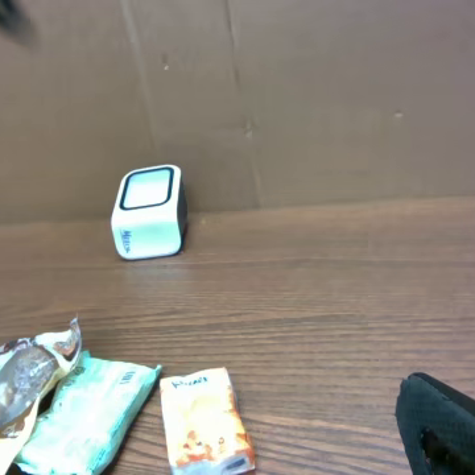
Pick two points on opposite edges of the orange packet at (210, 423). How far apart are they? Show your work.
Actual size ≈ 5.0 cm
Opposite edges: (165, 431), (241, 418)
Size in the image = √((241 - 165)² + (431 - 418)²) = 77 px
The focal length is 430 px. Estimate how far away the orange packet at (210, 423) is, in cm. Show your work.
Distance from the camera = focal length · actual size / size in the image = 430 · 5.0 / 77 = 27.9 cm
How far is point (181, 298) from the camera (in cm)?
46.3
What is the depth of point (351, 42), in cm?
50.6
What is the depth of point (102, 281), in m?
0.534
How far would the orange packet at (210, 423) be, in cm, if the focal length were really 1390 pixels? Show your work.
Distance from the camera = focal length · actual size / size in the image = 1390 · 5.0 / 77 = 90.3 cm
